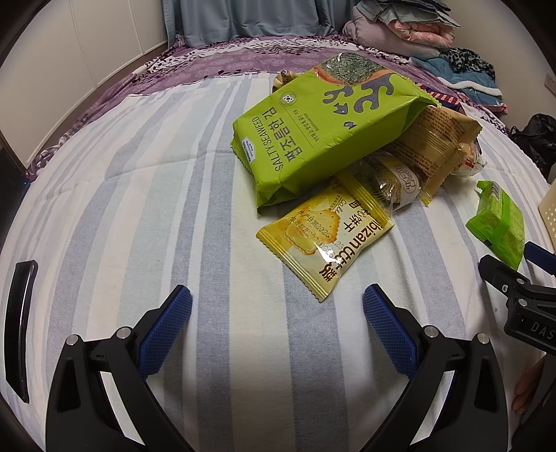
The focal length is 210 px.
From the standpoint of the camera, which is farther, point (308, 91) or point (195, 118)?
point (195, 118)

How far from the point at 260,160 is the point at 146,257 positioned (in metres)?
0.10

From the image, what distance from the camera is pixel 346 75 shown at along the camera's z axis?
11.2 cm

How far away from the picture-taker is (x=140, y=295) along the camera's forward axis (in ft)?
0.35

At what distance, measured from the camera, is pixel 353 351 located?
0.288 ft

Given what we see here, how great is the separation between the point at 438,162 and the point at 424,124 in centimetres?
2.9

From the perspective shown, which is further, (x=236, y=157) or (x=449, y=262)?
(x=236, y=157)

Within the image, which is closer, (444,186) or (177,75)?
(444,186)

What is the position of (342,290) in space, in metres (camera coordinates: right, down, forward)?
(0.036, 0.033, 0.107)

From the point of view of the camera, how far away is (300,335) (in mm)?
95

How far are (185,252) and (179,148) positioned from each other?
0.398ft

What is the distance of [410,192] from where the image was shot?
0.398 ft

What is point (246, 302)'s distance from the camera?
10.6cm

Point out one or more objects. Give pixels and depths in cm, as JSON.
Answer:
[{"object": "big green seaweed bag", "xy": [327, 132], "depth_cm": 10.7}, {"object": "yellow cracker packet", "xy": [325, 236], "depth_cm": 11.3}, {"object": "striped sheet", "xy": [139, 216], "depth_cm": 14.3}, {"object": "tan wrapped snack", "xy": [434, 150], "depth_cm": 11.4}]

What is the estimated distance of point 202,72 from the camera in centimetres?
56.7

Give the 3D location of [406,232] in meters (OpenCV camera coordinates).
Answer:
(0.087, 0.003, 0.124)

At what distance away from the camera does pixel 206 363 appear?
8.7 cm

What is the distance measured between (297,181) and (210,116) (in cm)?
18.3
